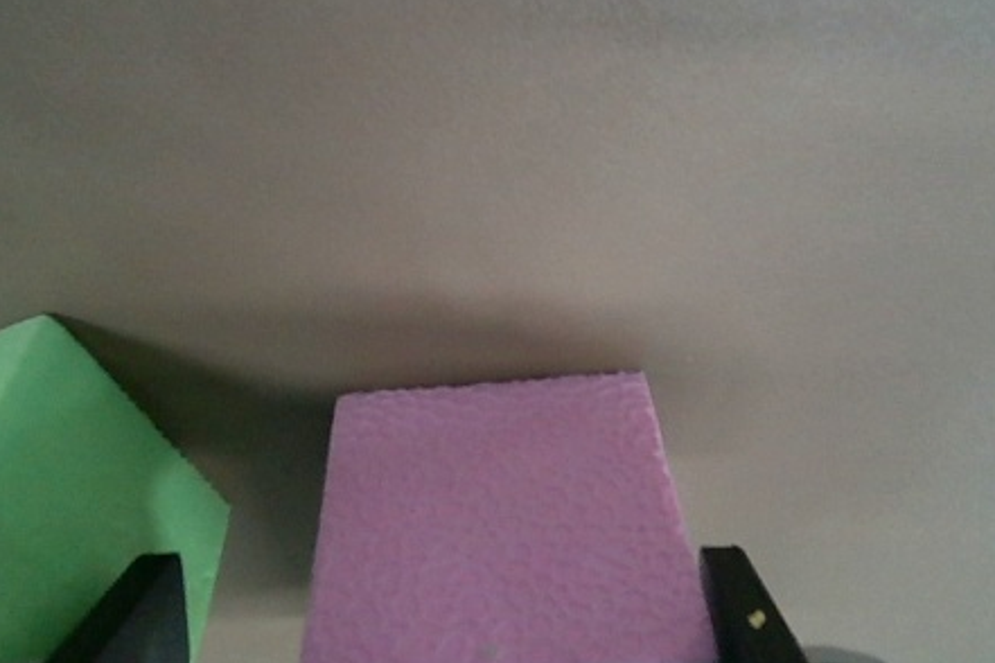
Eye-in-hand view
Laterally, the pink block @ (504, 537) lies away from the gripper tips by 1.1 centimeters right.
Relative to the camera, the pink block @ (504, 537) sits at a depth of 13.6 centimeters.
